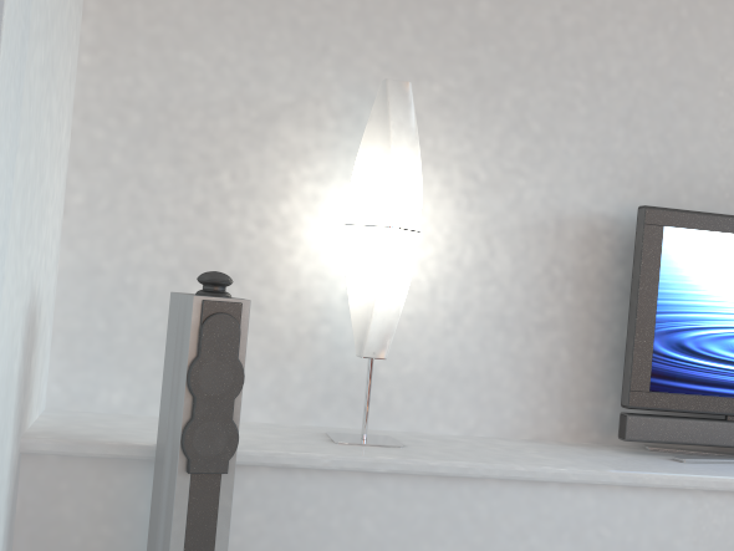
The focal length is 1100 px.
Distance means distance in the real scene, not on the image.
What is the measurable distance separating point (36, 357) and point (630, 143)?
2337 mm

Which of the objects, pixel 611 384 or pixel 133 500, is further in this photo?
pixel 611 384

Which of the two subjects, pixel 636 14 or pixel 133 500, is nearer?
pixel 133 500

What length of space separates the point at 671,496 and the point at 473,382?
86 cm

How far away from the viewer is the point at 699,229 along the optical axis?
407 centimetres

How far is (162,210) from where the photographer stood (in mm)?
3958

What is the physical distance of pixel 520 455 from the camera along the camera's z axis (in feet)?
12.3

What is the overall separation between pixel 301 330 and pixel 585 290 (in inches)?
43.8

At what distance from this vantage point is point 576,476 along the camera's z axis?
11.7 feet

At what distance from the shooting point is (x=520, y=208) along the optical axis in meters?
4.20

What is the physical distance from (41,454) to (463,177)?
182 centimetres

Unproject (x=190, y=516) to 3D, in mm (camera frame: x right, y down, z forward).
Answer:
(-485, 666, 3061)

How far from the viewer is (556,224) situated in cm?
423

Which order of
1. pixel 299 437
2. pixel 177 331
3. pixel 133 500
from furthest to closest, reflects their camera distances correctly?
pixel 299 437
pixel 133 500
pixel 177 331

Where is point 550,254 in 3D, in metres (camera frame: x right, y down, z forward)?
(0.71, -0.08, 4.22)

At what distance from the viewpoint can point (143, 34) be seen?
394 cm

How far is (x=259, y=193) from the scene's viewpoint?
402 cm

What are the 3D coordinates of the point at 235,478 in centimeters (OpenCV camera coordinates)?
(-40, 62, 341)

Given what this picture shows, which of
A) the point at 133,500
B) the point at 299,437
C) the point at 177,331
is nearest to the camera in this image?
the point at 177,331

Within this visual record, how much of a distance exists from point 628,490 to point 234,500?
51.2 inches

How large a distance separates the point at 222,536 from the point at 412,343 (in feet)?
4.16

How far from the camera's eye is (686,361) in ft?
13.3

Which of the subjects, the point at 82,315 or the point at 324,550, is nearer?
the point at 324,550
